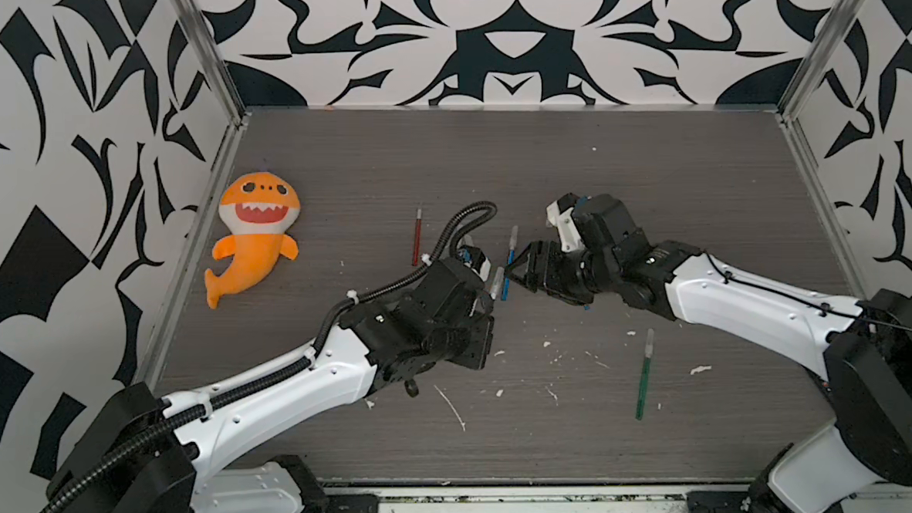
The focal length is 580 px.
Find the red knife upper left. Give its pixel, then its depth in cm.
(415, 239), 102.4 cm
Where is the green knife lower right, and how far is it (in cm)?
(646, 361), 88.8 cm
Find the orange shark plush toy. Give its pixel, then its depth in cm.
(258, 210), 97.1 cm
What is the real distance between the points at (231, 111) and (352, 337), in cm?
84.1
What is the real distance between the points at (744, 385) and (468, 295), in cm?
49.9
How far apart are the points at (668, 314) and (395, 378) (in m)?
0.299
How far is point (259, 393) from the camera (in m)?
0.477
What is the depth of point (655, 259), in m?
0.657
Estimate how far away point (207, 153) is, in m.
1.181
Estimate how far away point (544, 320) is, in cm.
93.4
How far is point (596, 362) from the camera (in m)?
0.899
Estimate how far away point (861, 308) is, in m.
0.490
